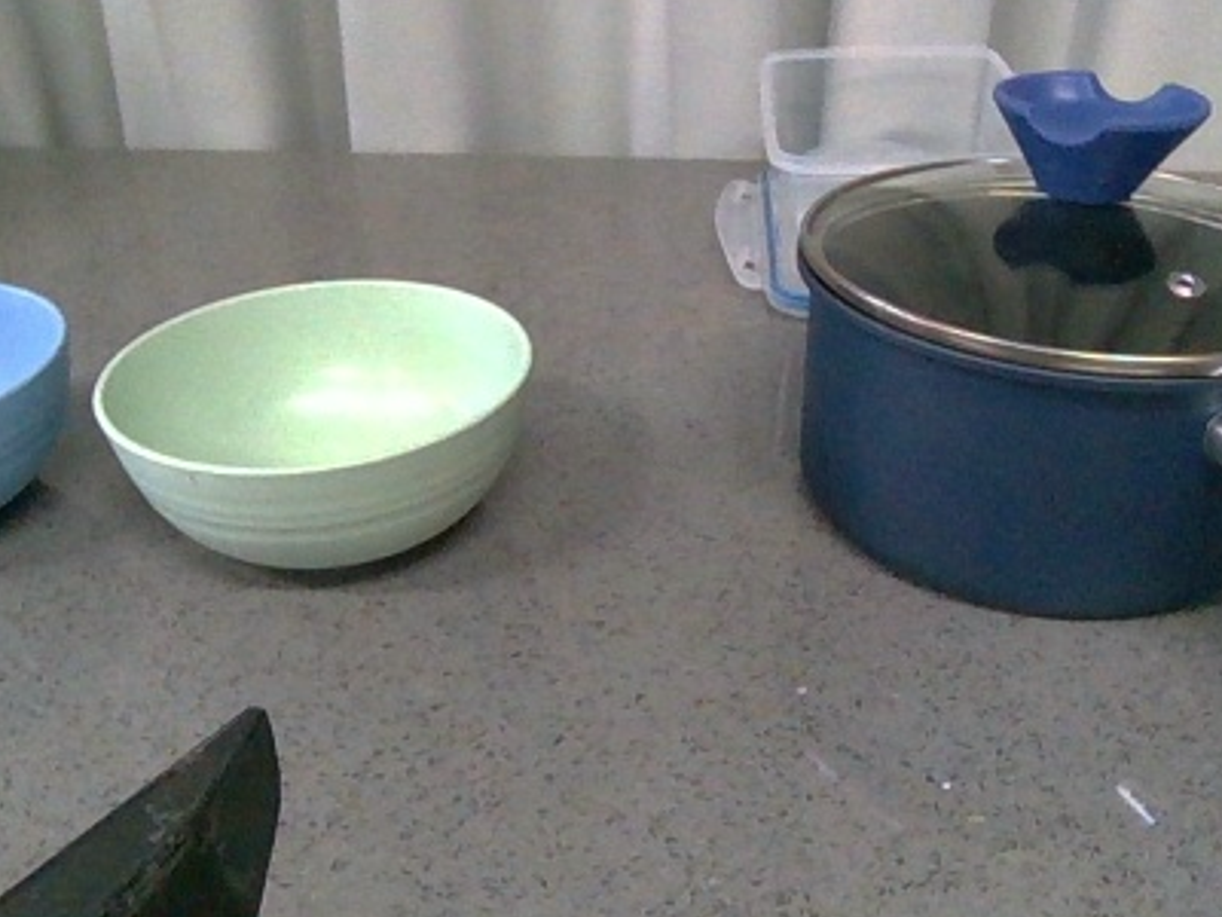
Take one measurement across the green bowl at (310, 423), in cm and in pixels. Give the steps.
True span ≈ 12.4 cm
Opposite edges: (102, 424), (517, 424)
Span in the image = 517 − 102 = 415 px
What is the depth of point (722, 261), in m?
0.62
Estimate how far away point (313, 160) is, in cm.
76.9
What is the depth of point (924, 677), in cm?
34.3
